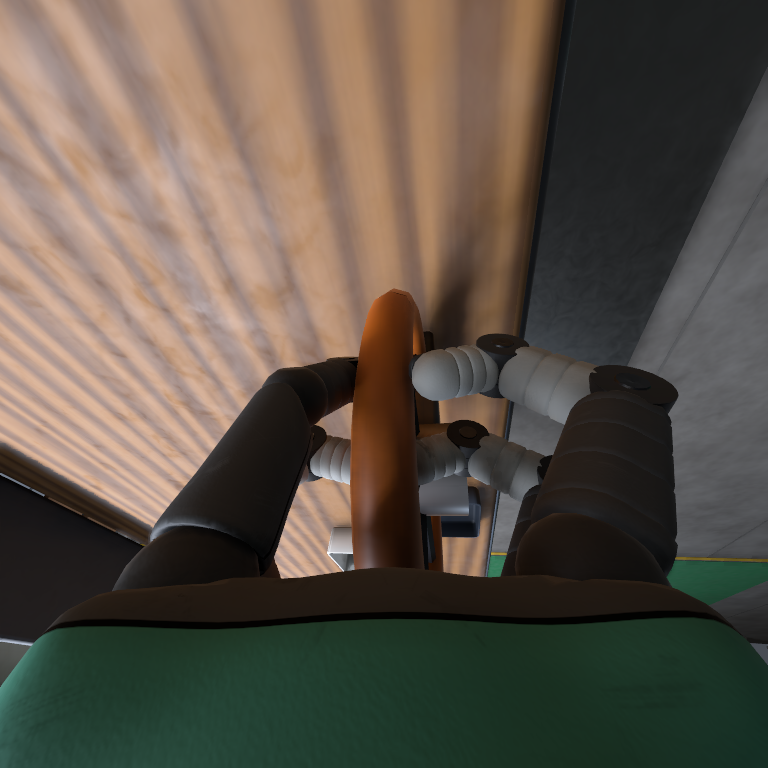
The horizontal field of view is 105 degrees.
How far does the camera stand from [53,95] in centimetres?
17.7

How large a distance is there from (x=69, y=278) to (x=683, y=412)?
7.032 feet

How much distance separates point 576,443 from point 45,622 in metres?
1.04

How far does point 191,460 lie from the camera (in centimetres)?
46.7

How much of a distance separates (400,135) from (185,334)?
0.855 ft

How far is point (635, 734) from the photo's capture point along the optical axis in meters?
0.02

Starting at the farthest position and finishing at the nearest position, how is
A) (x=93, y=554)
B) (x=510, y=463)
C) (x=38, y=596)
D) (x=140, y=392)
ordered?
(x=93, y=554)
(x=38, y=596)
(x=140, y=392)
(x=510, y=463)

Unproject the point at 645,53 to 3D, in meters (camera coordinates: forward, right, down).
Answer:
(0.684, 0.612, -0.774)

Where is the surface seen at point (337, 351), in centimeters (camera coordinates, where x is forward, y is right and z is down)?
(29.3, -4.7, -3.3)

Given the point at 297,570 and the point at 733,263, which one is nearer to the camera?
the point at 297,570

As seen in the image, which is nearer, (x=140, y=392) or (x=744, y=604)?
(x=140, y=392)

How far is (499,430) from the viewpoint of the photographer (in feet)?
1.18

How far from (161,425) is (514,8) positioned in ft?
1.70

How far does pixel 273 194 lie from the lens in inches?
8.01

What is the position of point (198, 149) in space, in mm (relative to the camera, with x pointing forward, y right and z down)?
(189, -120, -152)

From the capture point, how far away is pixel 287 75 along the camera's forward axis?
0.16 meters

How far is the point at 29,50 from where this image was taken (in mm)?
165

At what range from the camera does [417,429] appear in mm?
172

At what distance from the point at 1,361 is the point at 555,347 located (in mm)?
1494

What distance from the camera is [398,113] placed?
0.558 ft

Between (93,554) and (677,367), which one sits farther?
(677,367)

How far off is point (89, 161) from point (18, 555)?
806 millimetres

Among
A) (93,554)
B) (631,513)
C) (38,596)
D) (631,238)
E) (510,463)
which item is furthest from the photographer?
(631,238)
